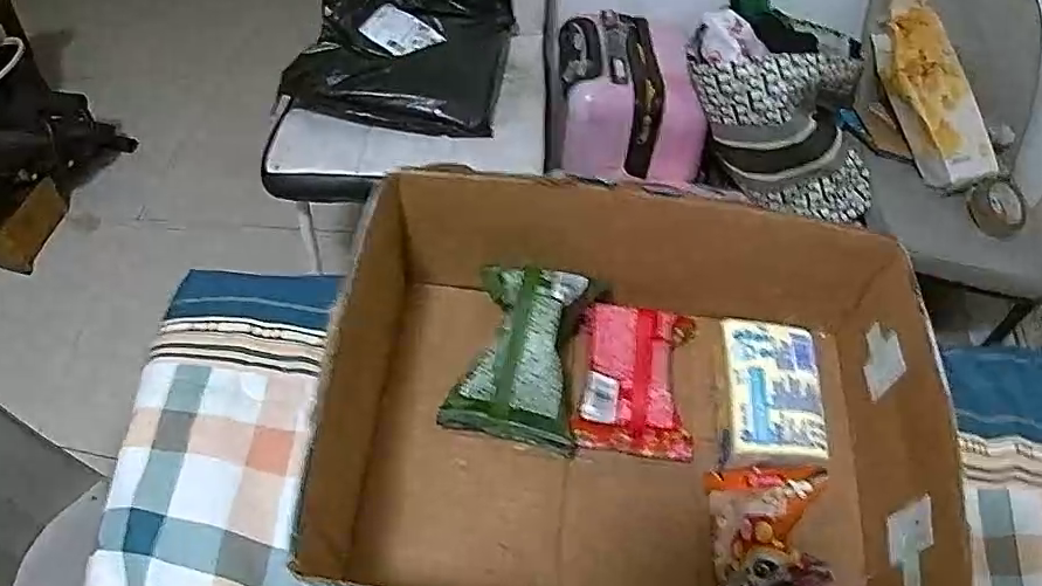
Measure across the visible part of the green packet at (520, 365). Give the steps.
Real size ≈ 10.5 cm
Endpoints: (504, 438), (543, 270)
Size in the image = √((543 − 504)² + (438 − 270)²) = 172 px
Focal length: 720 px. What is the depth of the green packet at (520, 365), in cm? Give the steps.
Depth = focal length × real size ÷ size in the image = 720 × 10.5 ÷ 172 = 44.0 cm
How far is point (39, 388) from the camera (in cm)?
130.0
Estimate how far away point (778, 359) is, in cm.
41.2
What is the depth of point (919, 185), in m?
1.001
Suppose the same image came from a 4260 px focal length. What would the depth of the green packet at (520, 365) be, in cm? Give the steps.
Depth = focal length × real size ÷ size in the image = 4260 × 10.5 ÷ 172 = 260.1 cm
